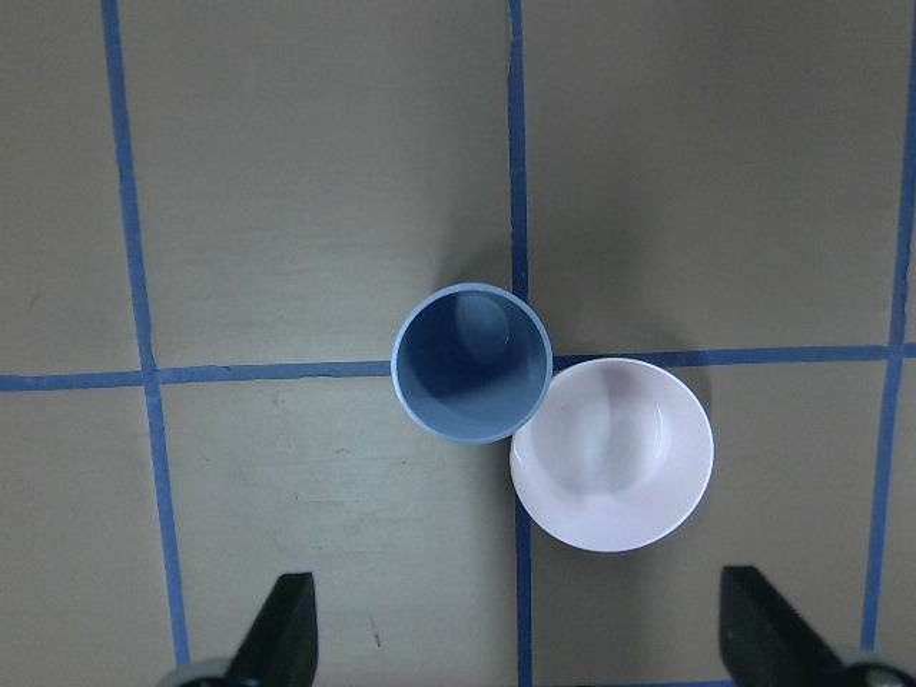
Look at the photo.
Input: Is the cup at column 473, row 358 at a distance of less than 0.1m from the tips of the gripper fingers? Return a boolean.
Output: False
